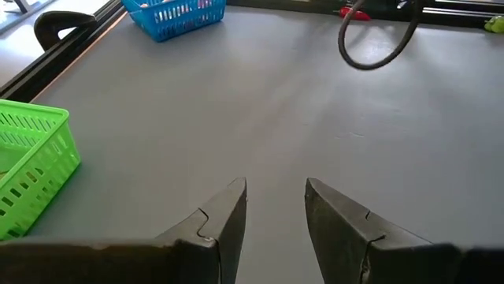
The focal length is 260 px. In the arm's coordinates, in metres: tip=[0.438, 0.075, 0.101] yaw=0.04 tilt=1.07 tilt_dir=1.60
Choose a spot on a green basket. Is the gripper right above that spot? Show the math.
Green basket: at (39, 155)
Going straight down, the gripper lands at: (267, 265)
Error right in the picture ≈ -0.171 m
Error up in the picture ≈ 0.062 m
Picture right, in the arm's axes = (cos(yaw), sin(yaw)) = (cos(0.04), sin(0.04)) = (0.999, 0.040)
Picture up, in the arm's axes = (-sin(yaw), cos(yaw)) = (-0.040, 0.999)
Move = error right · picture right + error up · picture up = -0.171 · (0.999, 0.040) + 0.062 · (-0.040, 0.999) = (-0.173, 0.055) m
New position = tip + move = (0.438, 0.075) + (-0.173, 0.055) = (0.265, 0.130) m
Length of the move = √((-0.173)² + 0.055²) = 0.182 m
Lined up (within 0.02 m)? 0.182 ≥ 0.02, so no
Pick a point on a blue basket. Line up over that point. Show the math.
Blue basket: at (167, 19)
Going straight down, the gripper lands at: (267, 265)
Error right in the picture ≈ -0.136 m
Error up in the picture ≈ 0.324 m
Picture right, in the arm's axes = (cos(yaw), sin(yaw)) = (cos(0.04), sin(0.04)) = (0.999, 0.040)
Picture up, in the arm's axes = (-sin(yaw), cos(yaw)) = (-0.040, 0.999)
Move = error right · picture right + error up · picture up = -0.136 · (0.999, 0.040) + 0.324 · (-0.040, 0.999) = (-0.149, 0.318) m
New position = tip + move = (0.438, 0.075) + (-0.149, 0.318) = (0.289, 0.393) m
Length of the move = √((-0.149)² + 0.318²) = 0.351 m
Lined up before the move (within 0.02 m)? 0.351 ≥ 0.02, so no
